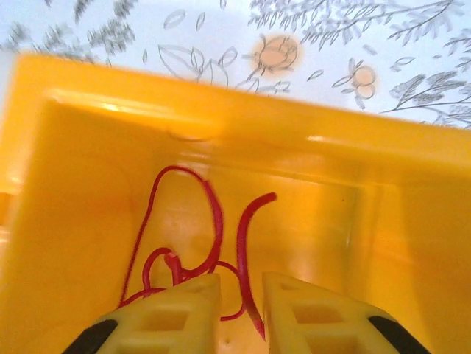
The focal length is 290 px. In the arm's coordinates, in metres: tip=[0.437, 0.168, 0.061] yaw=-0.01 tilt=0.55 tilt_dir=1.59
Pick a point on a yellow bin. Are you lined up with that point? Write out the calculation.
Yellow bin: at (383, 155)
Going straight down, the gripper lands at: (241, 264)
Error right in the picture ≈ 0.035 m
Error up in the picture ≈ 0.037 m
Picture right, in the arm's axes = (cos(yaw), sin(yaw)) = (cos(-0.01), sin(-0.01)) = (1.000, -0.010)
Picture up, in the arm's axes = (-sin(yaw), cos(yaw)) = (0.010, 1.000)
Move = error right * picture right + error up * picture up = 0.035 * (1.000, -0.010) + 0.037 * (0.010, 1.000) = (0.035, 0.037) m
Target = tip + move = (0.437, 0.168) + (0.035, 0.037) = (0.472, 0.205) m
Length of the move = sqrt(0.035^2 + 0.037^2) = 0.051 m
Lined up (within 0.02 m)? 0.051 >= 0.02, so no
